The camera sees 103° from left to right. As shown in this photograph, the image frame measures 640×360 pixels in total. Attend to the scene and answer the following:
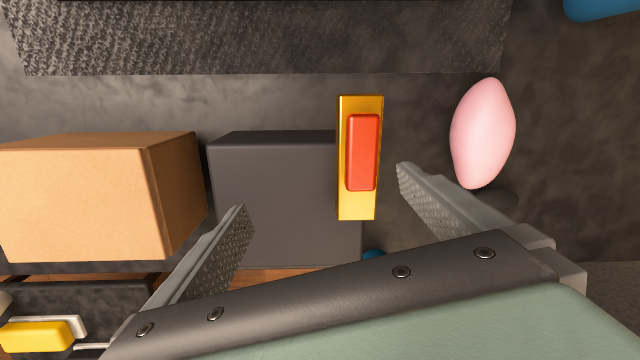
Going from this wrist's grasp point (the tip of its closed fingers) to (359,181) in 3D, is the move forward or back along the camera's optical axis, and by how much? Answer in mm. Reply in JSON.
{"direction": "forward", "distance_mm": 109}

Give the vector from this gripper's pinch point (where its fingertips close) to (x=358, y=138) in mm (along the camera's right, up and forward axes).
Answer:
(40, 59, 93)

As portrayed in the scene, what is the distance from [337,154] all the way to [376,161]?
1.98 inches

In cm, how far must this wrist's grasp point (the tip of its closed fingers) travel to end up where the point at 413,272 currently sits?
12.4

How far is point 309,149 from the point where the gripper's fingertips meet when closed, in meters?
0.164

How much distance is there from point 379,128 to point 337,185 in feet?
0.291

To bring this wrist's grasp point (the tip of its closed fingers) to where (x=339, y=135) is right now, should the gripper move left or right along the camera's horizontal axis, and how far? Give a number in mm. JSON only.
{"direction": "right", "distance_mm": 21}

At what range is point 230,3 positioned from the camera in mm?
380

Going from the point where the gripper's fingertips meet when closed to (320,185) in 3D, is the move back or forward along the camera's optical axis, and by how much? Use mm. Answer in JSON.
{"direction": "forward", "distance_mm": 171}

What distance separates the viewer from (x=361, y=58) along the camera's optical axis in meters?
0.408

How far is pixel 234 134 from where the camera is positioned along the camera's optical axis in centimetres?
40.0

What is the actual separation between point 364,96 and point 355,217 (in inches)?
5.95

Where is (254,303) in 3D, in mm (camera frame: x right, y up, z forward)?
(-18, -33, 68)

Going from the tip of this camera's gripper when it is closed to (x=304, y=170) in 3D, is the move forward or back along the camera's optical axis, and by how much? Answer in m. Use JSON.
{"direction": "forward", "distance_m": 0.164}

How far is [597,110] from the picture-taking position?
1.478ft

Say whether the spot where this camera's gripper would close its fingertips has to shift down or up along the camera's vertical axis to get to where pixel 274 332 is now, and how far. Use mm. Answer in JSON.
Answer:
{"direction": "down", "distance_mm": 21}

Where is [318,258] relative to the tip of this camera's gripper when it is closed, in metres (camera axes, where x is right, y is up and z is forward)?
(-0.004, -0.108, 0.211)

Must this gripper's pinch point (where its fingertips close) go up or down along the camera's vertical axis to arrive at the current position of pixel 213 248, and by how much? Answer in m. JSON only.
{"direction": "down", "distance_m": 0.022}

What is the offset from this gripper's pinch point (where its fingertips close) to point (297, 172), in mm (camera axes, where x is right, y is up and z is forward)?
(-33, 24, 164)

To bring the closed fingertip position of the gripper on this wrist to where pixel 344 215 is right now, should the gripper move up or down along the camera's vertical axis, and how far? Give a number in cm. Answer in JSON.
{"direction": "down", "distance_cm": 3.3}
